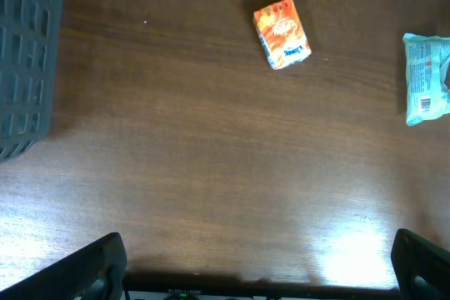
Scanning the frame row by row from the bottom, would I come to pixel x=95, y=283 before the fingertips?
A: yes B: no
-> A
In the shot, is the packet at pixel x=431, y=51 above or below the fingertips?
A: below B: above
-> B
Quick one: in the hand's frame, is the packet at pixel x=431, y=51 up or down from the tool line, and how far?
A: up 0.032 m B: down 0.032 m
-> A
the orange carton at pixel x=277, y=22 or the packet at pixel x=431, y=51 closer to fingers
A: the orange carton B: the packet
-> A
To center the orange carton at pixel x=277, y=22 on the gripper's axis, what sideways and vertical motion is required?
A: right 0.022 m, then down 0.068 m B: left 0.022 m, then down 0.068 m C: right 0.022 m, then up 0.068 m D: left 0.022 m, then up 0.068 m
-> C
